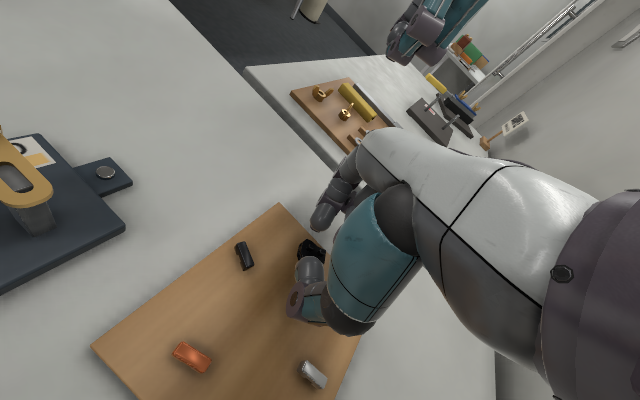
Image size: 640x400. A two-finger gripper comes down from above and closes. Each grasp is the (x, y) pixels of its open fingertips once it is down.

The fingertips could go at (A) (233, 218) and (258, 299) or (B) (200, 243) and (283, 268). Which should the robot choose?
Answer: A

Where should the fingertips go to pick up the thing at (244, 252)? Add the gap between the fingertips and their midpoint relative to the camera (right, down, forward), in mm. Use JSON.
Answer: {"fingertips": [[222, 264], [260, 251]], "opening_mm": 30, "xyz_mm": [-56, 42, 181]}

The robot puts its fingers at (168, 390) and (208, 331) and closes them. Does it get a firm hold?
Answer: Yes

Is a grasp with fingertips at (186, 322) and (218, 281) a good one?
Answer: No

